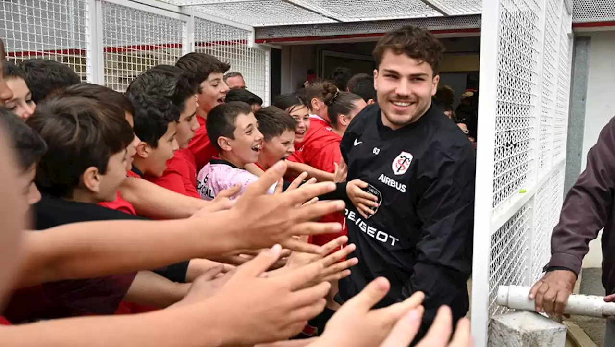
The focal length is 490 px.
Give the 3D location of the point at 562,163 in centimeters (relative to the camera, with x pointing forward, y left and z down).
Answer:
(445, -230, -9)

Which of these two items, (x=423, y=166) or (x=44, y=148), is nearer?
(x=44, y=148)

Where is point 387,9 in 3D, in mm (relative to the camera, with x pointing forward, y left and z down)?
(4074, -656, -1355)

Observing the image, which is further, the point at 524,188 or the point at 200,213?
the point at 524,188

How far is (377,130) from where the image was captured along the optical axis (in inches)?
82.7

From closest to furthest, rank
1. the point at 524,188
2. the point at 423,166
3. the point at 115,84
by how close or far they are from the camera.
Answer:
1. the point at 423,166
2. the point at 524,188
3. the point at 115,84

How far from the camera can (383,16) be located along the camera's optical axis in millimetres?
4332

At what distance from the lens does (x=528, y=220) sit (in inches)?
105

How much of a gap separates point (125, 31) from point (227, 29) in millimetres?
1281

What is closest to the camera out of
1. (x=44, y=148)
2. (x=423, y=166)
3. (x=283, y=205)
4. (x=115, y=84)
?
(x=283, y=205)

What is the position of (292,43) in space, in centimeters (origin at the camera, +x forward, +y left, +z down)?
(497, 15, -130)

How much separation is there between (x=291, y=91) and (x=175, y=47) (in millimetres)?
2111

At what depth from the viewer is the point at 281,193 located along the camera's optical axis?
3.54 ft

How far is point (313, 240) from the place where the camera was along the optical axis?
2799 mm

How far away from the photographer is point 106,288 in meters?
1.25

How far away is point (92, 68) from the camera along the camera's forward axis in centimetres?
307

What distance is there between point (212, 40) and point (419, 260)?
3.11m

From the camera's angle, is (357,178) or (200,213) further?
(357,178)

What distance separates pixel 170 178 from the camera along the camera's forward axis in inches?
85.4

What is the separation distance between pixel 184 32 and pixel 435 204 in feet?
9.29

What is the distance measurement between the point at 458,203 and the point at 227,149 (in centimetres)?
139

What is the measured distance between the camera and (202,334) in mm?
764

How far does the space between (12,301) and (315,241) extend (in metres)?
1.78
